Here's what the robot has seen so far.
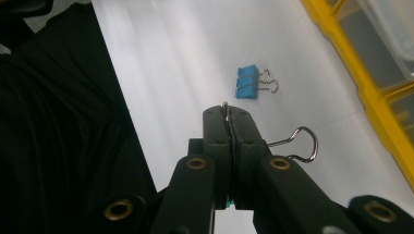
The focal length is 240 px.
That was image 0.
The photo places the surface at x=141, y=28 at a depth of 35.8 centimeters.
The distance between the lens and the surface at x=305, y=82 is 31.9 centimeters.
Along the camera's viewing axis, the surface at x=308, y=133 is 30.7 centimeters out.
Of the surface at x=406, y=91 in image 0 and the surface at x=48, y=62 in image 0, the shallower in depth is the surface at x=406, y=91 in image 0.
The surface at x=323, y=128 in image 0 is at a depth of 30.6 centimeters.
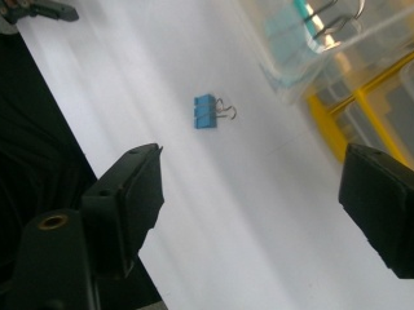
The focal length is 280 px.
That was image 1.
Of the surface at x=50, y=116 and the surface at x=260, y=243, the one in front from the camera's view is the surface at x=260, y=243.
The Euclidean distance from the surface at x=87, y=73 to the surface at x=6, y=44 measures 18.8 centimeters.
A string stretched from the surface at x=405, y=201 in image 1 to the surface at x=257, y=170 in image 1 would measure 30.6 centimeters.
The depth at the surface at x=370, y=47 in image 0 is 25.7 centimeters.
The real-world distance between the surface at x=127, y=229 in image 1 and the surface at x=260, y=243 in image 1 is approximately 31.8 centimeters.
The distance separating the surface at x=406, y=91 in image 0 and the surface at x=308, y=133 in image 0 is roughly 10.9 centimeters.
